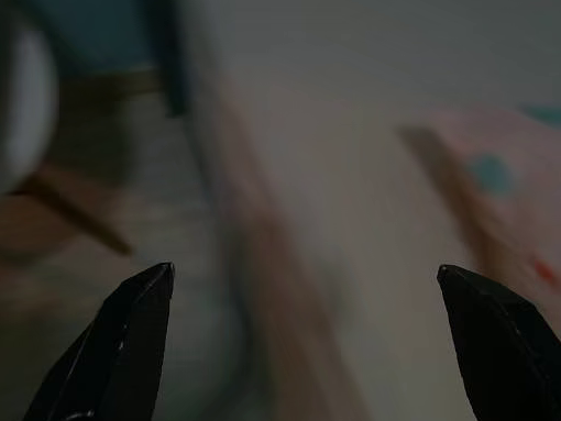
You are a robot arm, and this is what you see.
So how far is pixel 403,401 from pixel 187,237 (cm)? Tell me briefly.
Between pixel 403,401 and pixel 187,237, the distance is 64.6 cm.

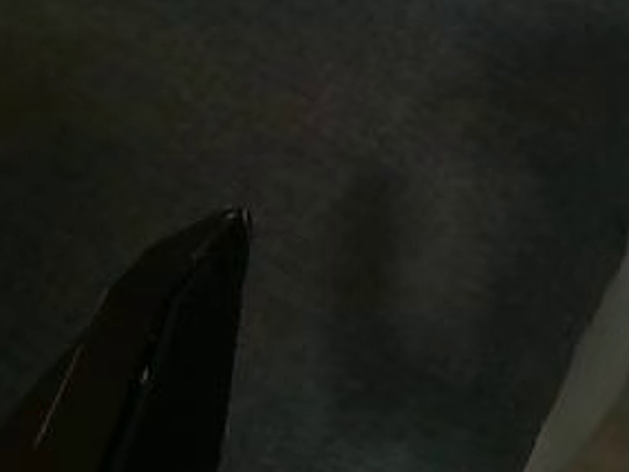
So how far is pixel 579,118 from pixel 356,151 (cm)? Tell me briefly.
Between pixel 579,118 and pixel 356,151, the distance is 6.8 cm.

